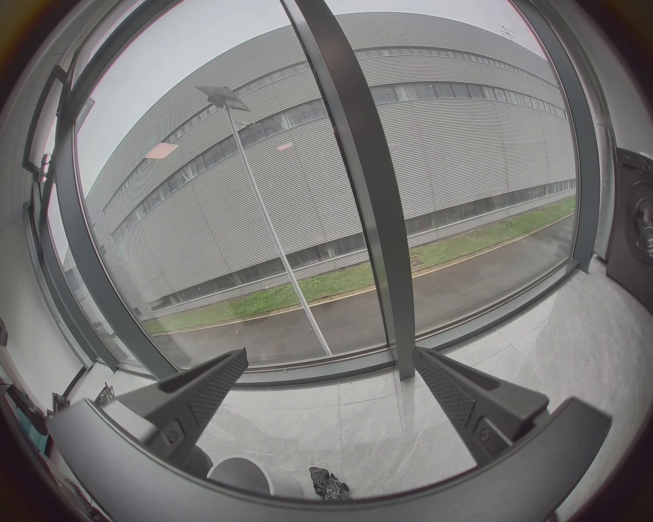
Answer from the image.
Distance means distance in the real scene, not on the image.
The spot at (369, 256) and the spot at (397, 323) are 9 inches apart.
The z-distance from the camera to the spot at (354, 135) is 12 inches.
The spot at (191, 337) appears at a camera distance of 30 inches.
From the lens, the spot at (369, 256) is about 22 inches away.
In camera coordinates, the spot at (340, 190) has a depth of 20 inches.
